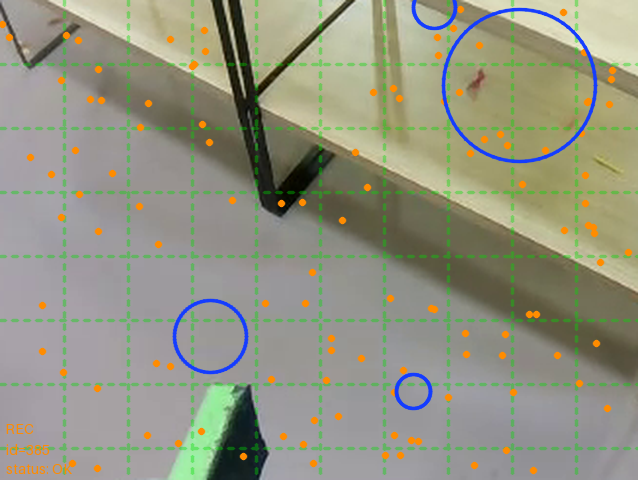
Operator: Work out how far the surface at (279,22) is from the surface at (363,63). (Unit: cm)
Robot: approximately 9.5 centimetres
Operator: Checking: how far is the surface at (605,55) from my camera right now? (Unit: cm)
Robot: approximately 32.3 centimetres
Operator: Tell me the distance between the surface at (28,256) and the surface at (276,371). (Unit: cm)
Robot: approximately 29.3 centimetres
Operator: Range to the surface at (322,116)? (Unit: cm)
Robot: approximately 54.6 centimetres
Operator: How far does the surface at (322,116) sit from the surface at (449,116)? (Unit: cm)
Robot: approximately 10.0 centimetres
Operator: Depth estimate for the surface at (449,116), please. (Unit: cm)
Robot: approximately 53.8 centimetres
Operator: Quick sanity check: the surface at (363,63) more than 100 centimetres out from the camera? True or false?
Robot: false
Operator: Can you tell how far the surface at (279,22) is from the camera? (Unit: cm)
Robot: approximately 61.2 centimetres
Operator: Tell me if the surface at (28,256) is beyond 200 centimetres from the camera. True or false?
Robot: false
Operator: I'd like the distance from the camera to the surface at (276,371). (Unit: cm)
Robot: approximately 61.2 centimetres
